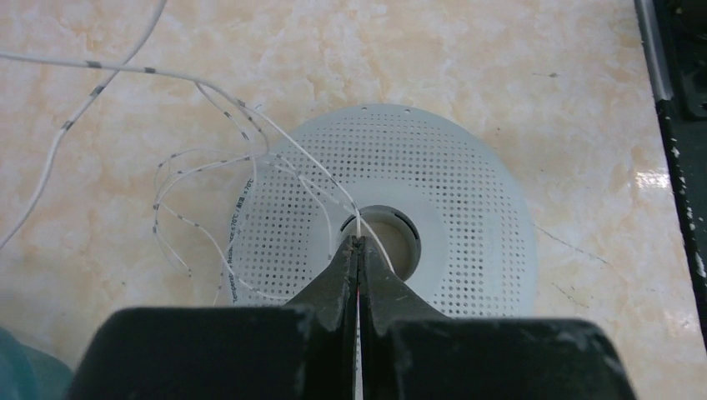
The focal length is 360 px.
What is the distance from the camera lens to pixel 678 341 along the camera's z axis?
0.272 metres

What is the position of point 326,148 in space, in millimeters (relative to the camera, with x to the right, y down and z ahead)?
(-23, -35, 246)

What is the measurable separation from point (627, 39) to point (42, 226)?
554 millimetres

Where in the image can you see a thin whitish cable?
(245,135)

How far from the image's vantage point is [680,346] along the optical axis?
0.271 meters

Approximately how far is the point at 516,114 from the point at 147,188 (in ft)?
1.090

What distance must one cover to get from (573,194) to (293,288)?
0.790 feet

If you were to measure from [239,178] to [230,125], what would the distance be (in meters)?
0.052

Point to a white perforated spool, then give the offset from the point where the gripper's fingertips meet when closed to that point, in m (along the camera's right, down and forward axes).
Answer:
[467, 200], offset (0.070, -0.019, 0.085)

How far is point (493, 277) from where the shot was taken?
0.223m

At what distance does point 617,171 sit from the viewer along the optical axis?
0.996ft

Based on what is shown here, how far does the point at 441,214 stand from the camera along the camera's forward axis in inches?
9.18

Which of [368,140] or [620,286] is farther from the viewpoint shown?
[620,286]

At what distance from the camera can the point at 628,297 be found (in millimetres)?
280

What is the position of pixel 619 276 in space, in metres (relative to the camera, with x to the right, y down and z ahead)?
(0.208, 0.061, 0.284)

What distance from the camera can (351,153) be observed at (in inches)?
9.64

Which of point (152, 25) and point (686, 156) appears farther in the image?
point (152, 25)

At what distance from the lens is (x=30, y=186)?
0.318m

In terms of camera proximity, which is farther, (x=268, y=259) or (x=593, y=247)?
(x=593, y=247)
